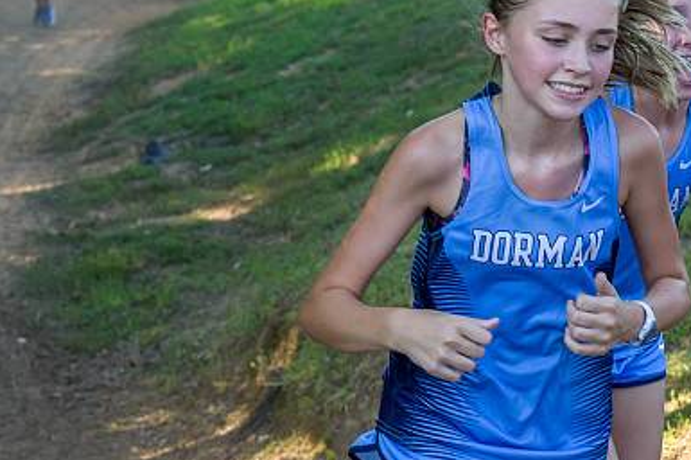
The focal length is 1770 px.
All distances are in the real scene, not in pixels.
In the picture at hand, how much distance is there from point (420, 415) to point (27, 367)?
599 cm

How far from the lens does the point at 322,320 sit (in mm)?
3947

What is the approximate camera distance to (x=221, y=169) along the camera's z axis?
41.6ft

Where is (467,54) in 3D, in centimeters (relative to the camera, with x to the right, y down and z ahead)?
(93, -133, 1335)

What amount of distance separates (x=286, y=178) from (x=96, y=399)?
3186 mm

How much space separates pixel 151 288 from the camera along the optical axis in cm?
1051

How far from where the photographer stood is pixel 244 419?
8.51m

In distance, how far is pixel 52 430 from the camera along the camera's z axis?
346 inches

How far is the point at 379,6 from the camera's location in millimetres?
16271

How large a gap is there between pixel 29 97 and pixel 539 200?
12346 millimetres

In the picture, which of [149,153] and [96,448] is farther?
[149,153]

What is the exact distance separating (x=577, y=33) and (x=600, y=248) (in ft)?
1.59

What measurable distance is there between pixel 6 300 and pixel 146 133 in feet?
11.5

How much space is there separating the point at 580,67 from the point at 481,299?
554mm

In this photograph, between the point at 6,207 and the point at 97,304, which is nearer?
the point at 97,304

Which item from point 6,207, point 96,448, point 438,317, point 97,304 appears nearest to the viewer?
point 438,317

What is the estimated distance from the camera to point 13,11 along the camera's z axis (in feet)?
66.1

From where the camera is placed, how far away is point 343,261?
3955 millimetres

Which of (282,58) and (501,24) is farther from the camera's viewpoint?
(282,58)

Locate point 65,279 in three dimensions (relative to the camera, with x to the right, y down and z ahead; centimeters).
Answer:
(-169, 30, 1080)

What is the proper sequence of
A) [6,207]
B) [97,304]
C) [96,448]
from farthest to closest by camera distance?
[6,207]
[97,304]
[96,448]

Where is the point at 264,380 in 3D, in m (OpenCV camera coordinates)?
(-0.39, 0.73, 8.64)

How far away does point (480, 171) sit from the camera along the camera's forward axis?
3.87m
